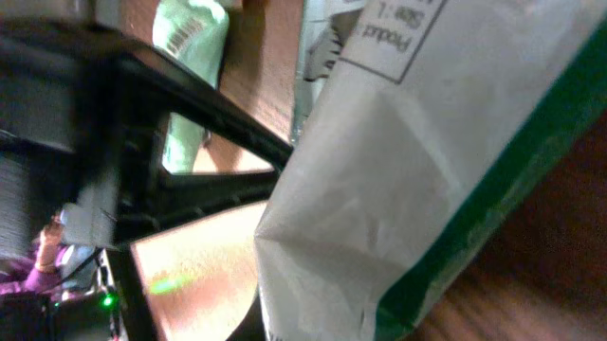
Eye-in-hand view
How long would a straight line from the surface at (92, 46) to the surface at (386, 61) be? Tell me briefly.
7.7 cm or so.
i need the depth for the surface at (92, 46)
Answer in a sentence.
I'd say 8.3 cm.
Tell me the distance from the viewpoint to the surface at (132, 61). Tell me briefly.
Looks like 8.6 cm.
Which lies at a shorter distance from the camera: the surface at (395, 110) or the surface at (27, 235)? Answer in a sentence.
It's the surface at (395, 110).
